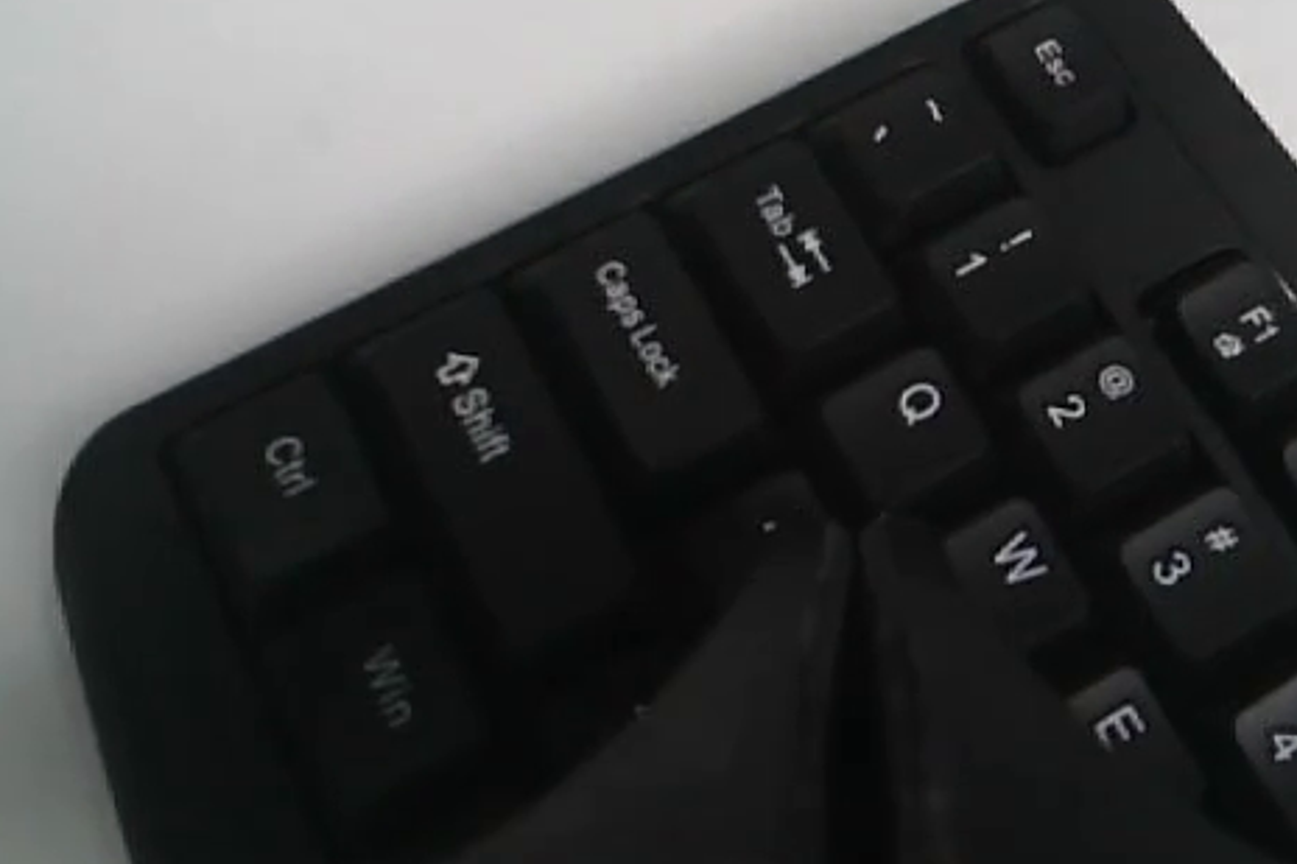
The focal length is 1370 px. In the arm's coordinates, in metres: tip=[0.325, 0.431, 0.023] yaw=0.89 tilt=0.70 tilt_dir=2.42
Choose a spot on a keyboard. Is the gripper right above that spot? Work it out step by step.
Keyboard: at (999, 283)
Spot straight below the gripper: (828, 718)
Error right in the picture ≈ 0.018 m
Error up in the picture ≈ 0.045 m
Picture right, in the arm's axes = (cos(yaw), sin(yaw)) = (cos(0.89), sin(0.89)) = (0.629, 0.777)
Picture up, in the arm's axes = (-sin(yaw), cos(yaw)) = (-0.777, 0.629)
Move = error right × picture right + error up × picture up = 0.018 × (0.629, 0.777) + 0.045 × (-0.777, 0.629) = (-0.024, 0.042) m
New position = tip + move = (0.325, 0.431) + (-0.024, 0.042) = (0.301, 0.473) m
Distance to move = √((-0.024)² + 0.042²) = 0.048 m
Lined up (within 0.02 m)? 0.048 ≥ 0.02, so no
